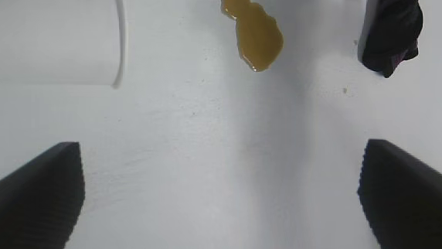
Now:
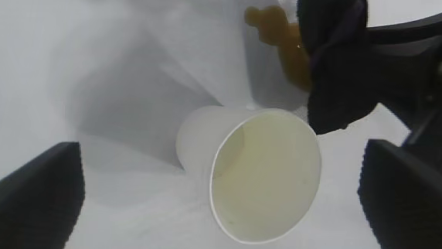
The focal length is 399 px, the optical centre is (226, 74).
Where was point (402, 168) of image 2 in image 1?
on the gripper
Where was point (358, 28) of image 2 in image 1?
moved
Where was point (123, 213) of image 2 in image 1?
hidden
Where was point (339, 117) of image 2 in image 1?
moved
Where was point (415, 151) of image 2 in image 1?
moved
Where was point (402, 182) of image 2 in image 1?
on the gripper
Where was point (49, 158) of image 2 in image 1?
on the gripper
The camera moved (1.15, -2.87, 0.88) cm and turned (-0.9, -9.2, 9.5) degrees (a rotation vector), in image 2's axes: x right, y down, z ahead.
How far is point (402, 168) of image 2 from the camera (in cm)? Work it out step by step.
Same point in image 1: it moves with the camera, so can't triangulate
Estimated depth ≈ 10.1 cm
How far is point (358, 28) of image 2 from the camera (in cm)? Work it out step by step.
Same point in image 1: it moved, so can't triangulate
Estimated depth ≈ 21.1 cm
